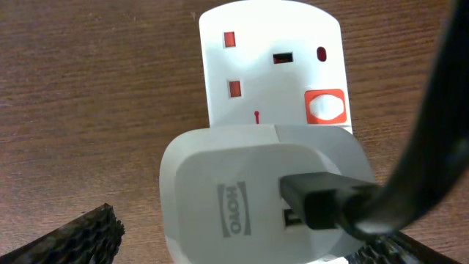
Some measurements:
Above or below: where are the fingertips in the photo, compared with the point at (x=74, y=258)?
above

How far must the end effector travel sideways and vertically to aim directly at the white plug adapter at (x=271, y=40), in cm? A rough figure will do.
2 cm right, 6 cm up

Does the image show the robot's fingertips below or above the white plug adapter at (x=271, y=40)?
below

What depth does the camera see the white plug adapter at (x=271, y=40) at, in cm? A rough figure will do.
11 cm

